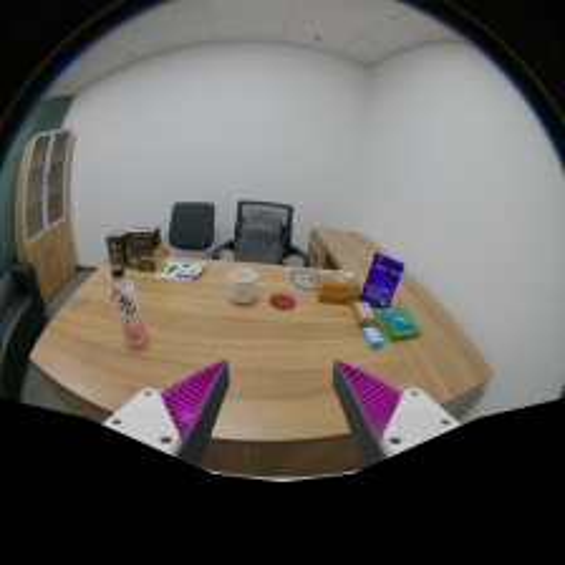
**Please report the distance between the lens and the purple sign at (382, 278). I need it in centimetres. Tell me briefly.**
Roughly 74 cm from the viewpoint.

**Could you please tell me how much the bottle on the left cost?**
Sorry, I can't tell its price.

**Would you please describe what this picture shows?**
It shows a wooden table in an office-like room with a bottle, a white cup and several small packages on it, two chairs behind it, and a pair of gripper fingers in front.

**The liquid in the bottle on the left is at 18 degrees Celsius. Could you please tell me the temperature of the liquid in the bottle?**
The liquid in the bottle is at 18 degrees Celsius.

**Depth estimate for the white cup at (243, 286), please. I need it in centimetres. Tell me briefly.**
Somewhere near 64 cm.

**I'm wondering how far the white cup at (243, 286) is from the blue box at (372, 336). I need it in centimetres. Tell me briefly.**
Roughly 41 cm.

